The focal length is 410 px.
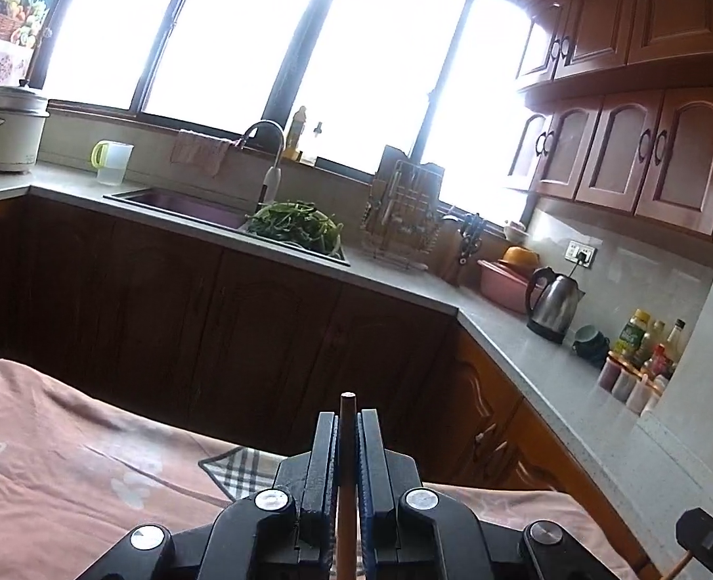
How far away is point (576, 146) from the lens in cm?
122.6

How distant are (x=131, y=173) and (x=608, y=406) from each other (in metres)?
1.853

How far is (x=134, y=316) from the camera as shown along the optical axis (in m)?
1.113

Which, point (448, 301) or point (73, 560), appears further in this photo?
point (448, 301)

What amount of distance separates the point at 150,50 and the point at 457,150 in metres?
1.565

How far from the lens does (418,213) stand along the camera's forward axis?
1.503m

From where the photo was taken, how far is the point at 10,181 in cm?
90.8

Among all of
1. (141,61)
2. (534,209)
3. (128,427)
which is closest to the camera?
(128,427)

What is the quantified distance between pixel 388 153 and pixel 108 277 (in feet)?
3.714

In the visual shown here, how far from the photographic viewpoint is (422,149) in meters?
1.806

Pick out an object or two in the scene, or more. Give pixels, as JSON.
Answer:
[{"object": "slim brown wooden chopstick", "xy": [345, 544]}]

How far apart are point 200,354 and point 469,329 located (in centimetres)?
80.6

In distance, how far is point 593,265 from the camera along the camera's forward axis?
138.6 cm

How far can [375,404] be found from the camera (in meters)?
1.283

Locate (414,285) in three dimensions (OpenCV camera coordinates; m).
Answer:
(0.186, -0.016, 1.295)

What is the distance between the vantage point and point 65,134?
140.1 cm

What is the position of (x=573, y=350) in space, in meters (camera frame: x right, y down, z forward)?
(0.751, 0.196, 1.247)

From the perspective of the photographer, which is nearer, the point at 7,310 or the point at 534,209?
the point at 7,310
